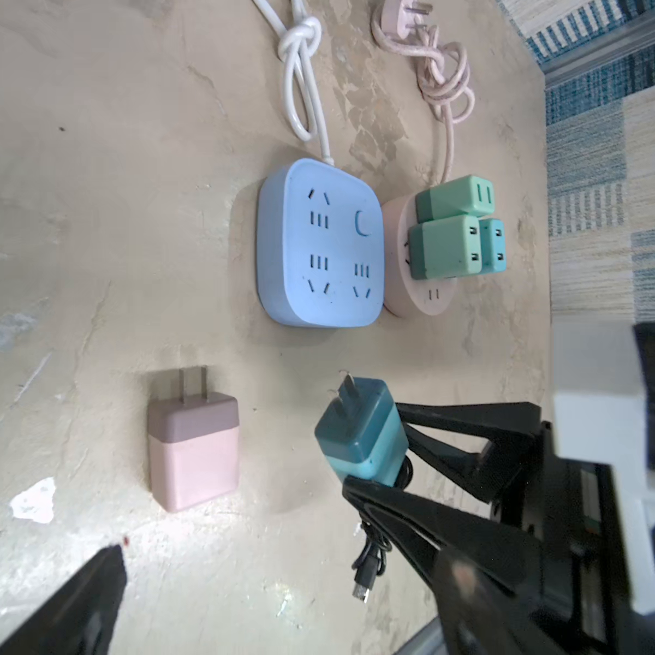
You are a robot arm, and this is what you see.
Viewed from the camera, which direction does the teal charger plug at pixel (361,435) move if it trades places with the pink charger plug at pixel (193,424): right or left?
Left.
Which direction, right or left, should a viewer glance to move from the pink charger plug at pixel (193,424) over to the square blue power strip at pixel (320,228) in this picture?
Right.
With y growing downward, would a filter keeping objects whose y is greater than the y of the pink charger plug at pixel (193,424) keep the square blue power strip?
No.
